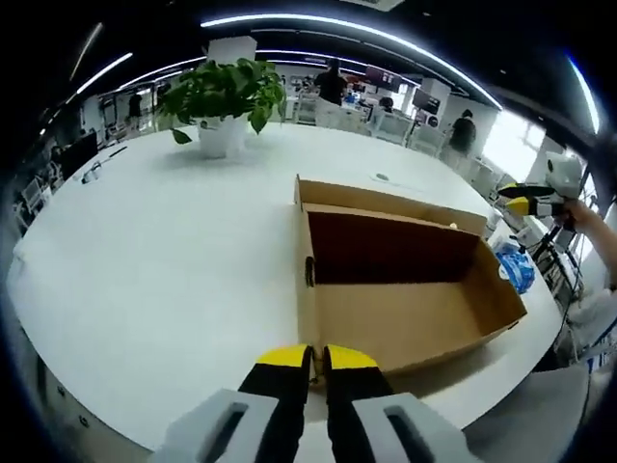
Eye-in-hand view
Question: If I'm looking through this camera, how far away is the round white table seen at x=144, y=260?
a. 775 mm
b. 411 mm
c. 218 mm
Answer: c. 218 mm

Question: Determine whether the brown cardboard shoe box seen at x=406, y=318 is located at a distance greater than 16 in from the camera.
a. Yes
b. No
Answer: b. No

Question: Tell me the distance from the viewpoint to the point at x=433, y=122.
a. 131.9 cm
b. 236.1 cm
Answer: b. 236.1 cm

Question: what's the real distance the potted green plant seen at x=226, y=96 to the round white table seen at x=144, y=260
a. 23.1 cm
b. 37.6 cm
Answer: b. 37.6 cm

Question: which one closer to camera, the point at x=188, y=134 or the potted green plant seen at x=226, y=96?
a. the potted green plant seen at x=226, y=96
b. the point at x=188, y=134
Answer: a. the potted green plant seen at x=226, y=96

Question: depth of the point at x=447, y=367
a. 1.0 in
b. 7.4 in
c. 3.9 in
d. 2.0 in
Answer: b. 7.4 in

